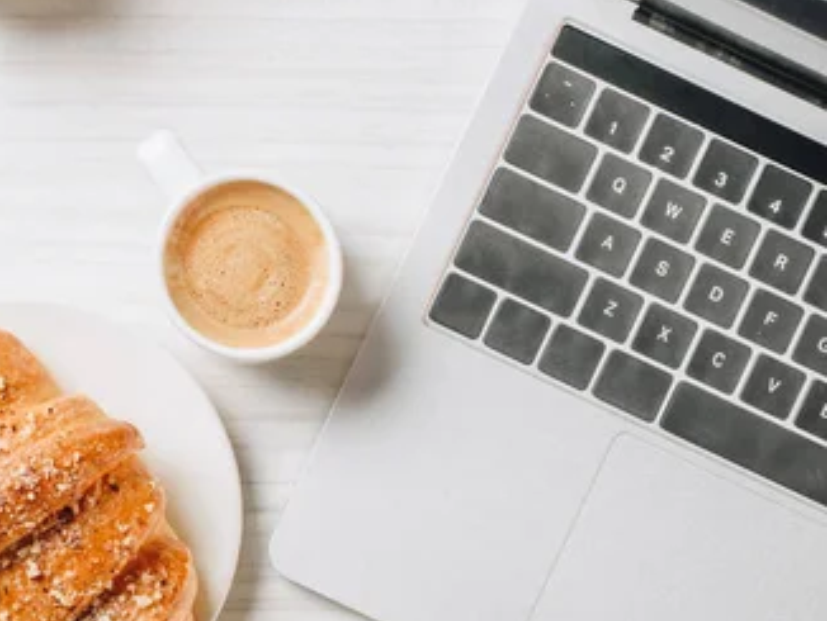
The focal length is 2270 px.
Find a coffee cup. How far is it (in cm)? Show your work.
Position in the image: (242, 257)
Edge pixels: (148, 138), (305, 343)
Apparent size = √((305 − 148)² + (343 − 138)²) = 258 px
True size ≈ 8.2 cm
Distance from the camera = focal length × true size / apparent size = 2270 × 8.2 / 258 = 72.1 cm
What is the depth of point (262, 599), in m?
0.748
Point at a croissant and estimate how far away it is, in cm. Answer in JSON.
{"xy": [26, 515], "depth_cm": 68.7}
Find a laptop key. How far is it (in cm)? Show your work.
Position in the image: (521, 269)
Edge pixels: (462, 242), (579, 297)
Apparent size = √((579 − 462)² + (297 − 242)²) = 129 px
True size ≈ 4.1 cm
Distance from the camera = focal length × true size / apparent size = 2270 × 4.1 / 129 = 72.1 cm
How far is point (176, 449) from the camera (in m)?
0.733
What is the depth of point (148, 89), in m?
0.746
